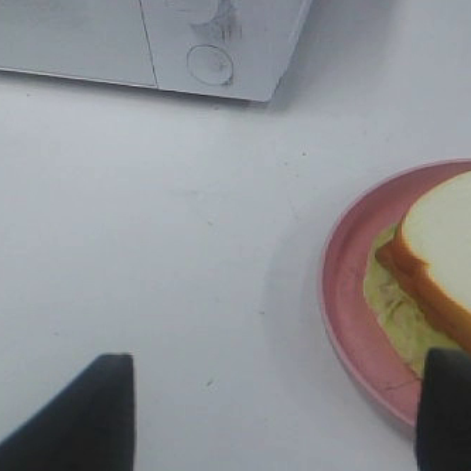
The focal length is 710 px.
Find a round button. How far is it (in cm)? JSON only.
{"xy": [208, 61], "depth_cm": 52.3}
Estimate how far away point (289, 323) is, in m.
0.425
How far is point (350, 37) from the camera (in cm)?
62.6
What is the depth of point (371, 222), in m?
0.448
